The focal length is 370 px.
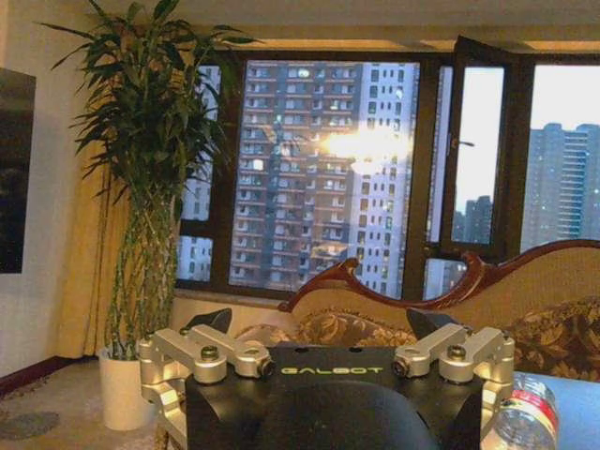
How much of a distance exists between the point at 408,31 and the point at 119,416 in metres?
2.390

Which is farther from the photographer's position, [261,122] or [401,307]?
[261,122]

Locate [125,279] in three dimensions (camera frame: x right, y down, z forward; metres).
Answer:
(-0.769, 0.220, 1.611)

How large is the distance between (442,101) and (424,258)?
3.182 ft

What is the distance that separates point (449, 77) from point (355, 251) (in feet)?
3.984

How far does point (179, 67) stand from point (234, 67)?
69.4 centimetres

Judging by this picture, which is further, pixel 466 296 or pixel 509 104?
pixel 509 104

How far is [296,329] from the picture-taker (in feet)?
4.861

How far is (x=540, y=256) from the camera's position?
157.6 cm

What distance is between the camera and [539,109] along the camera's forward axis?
2.226 metres

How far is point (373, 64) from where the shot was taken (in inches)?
91.32

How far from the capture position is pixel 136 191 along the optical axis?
1.583 meters

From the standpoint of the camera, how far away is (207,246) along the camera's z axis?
241.7cm

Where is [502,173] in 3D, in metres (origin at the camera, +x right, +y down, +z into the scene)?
(1.209, -0.333, 2.226)

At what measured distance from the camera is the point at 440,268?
2.284 meters

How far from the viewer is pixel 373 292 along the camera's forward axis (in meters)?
1.652

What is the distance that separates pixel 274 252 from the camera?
2388 millimetres

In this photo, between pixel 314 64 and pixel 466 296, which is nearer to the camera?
pixel 466 296

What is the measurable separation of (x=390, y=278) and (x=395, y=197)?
0.511 metres

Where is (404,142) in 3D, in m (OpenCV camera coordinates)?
(0.640, -0.539, 2.315)

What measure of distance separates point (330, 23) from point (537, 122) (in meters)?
1.368
